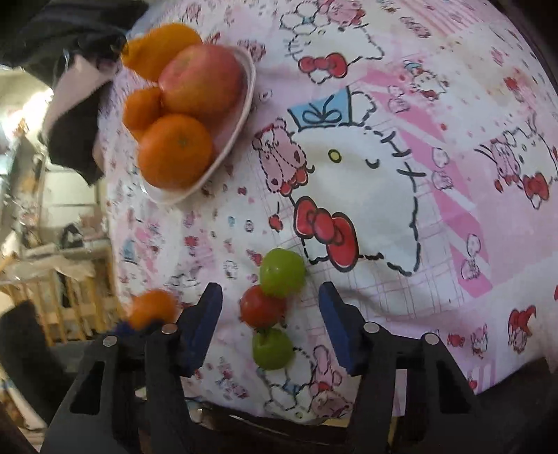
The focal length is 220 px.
1. Check which of the reddish apple at (202, 83) and point (94, 148) is farther from the camera.
point (94, 148)
2. Report the depth value at the green fruit at (273, 348). Report lengths in centimetres.
13.9
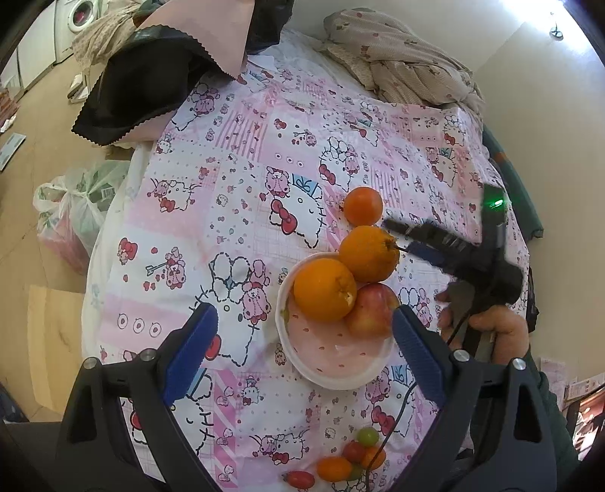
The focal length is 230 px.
3. Check which of the Hello Kitty sheet at (235, 159) and the smooth orange at (325, 290) is farther from the camera.
Hello Kitty sheet
4. Report the depth value at the small tangerine at (363, 206). Report lengths in centimetres.
38.8
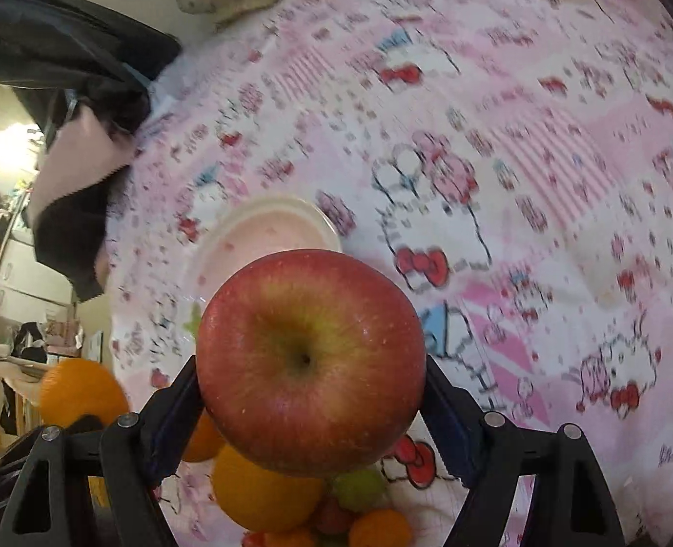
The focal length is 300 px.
5. Check which of the held orange at (81, 388) and the bowl at (269, 235) is farther from the camera.
bowl
6. Report the depth value at point (289, 523). Report lengths in centimetres.
15.1
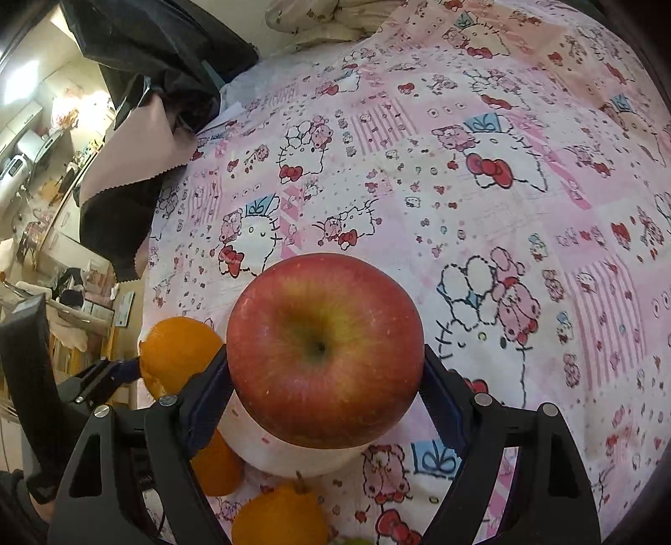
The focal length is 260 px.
7. Check which of the plate at (269, 449) and the red apple at (325, 350) is farther from the camera.
plate
8. Report the depth value at the held orange at (178, 352). Report lengths in centimetres.
15.0
